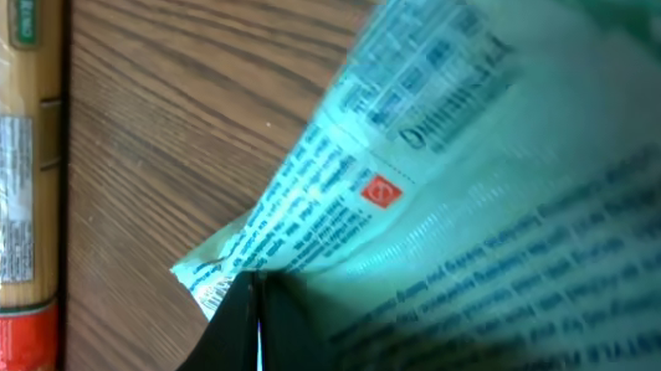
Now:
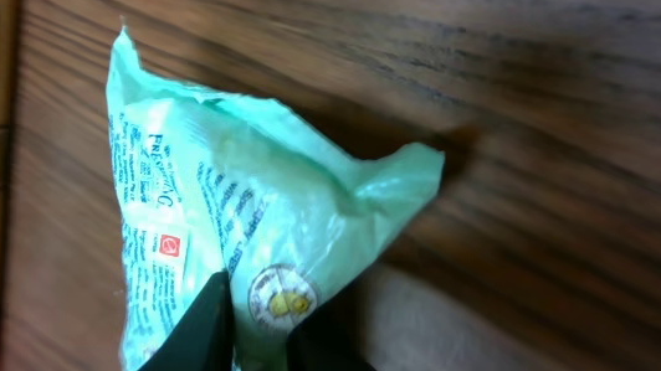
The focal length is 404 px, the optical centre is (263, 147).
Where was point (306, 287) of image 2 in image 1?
moved
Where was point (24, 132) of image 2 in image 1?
[77, 104]
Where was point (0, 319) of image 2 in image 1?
[65, 301]
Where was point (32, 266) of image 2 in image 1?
[91, 248]
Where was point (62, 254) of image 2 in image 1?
[121, 237]
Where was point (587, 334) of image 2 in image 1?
out of view
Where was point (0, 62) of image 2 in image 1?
[50, 28]
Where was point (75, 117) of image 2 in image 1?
[130, 84]
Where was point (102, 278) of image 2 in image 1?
[163, 263]
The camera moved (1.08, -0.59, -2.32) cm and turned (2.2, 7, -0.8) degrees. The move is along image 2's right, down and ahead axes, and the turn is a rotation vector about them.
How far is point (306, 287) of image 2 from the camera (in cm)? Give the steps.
Match in image 1: it moved, so can't triangulate
Depth by eye ≈ 7.7 cm
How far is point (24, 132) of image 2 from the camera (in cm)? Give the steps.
Match in image 1: (77, 104)
Lens distortion: small
Corrected for the turn = (77, 104) rotated by (-2.2, -7, 0.8) degrees = (15, 114)
Disparity in y = 114 - 132 = -18 px
Pixels from centre = 114 - 147 = -33 px
Depth = (focal length × move down - pixels from centre × move ahead) / disparity = (404 × (-0.59) - (-33) × (-2.32)) / (-18) = (-238.36 - 76.56) / (-18) = -314.92 / (-18) = 17.5 cm
